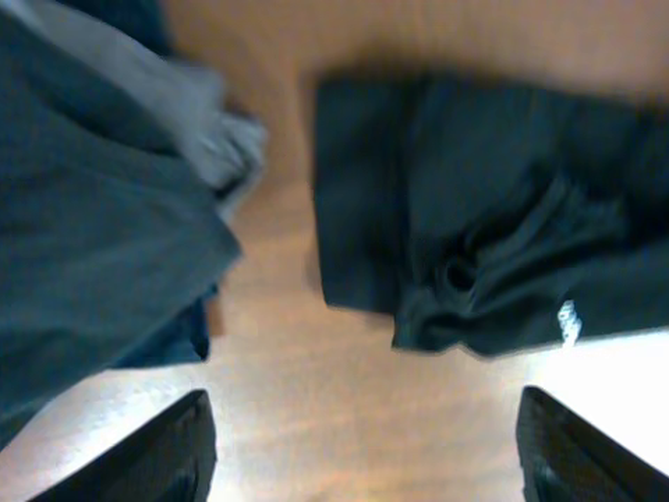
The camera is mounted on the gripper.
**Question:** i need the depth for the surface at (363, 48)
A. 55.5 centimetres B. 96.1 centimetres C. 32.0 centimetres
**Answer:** C

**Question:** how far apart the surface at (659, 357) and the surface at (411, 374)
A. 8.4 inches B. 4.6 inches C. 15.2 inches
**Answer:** A

